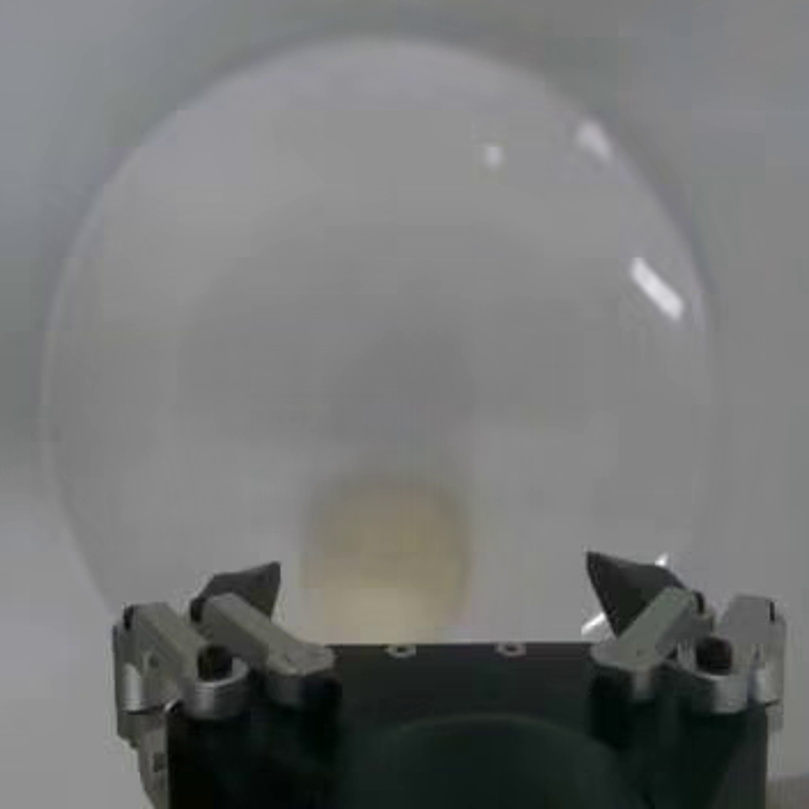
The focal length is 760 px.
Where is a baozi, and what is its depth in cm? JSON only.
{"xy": [384, 555], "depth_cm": 35.1}
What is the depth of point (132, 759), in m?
0.328
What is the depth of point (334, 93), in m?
0.331
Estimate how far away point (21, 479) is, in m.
0.313
